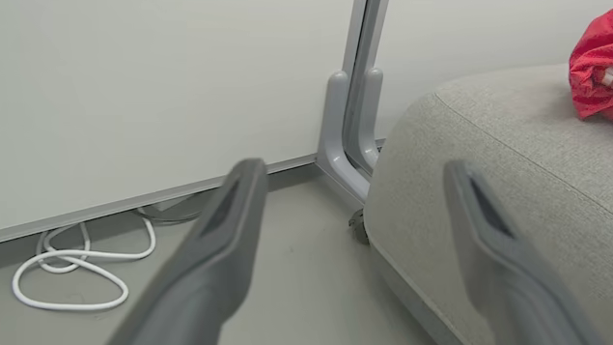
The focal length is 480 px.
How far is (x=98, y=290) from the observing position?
2.227ft

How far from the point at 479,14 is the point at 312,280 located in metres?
0.605

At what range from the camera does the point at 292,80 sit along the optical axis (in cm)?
75.3

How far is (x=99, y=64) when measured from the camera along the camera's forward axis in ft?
1.937

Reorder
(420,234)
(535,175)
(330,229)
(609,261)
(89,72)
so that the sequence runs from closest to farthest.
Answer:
(609,261), (535,175), (420,234), (89,72), (330,229)

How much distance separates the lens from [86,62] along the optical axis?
22.89 inches

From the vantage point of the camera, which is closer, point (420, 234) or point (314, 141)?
point (420, 234)

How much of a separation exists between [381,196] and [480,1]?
0.511 metres

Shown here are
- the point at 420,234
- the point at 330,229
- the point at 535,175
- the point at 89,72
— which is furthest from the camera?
the point at 330,229

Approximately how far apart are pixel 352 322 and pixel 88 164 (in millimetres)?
413

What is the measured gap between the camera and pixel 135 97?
2.093ft

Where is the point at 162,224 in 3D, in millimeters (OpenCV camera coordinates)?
(-226, 82, 794)

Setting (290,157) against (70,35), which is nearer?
(70,35)

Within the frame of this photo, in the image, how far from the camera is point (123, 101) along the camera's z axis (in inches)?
24.86

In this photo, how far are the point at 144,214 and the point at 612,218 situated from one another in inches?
26.36

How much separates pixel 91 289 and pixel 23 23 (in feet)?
1.149

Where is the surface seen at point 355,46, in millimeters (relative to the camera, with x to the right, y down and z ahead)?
(84, -212, 779)

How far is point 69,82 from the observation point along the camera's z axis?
1.919 ft

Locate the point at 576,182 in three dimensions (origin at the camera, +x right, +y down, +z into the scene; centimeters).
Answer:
(24.1, 1.0, 39.2)

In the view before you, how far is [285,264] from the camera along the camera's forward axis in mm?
749

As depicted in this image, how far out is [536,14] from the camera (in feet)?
3.207

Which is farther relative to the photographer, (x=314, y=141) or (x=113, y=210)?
(x=314, y=141)

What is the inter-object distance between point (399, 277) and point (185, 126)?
367 mm
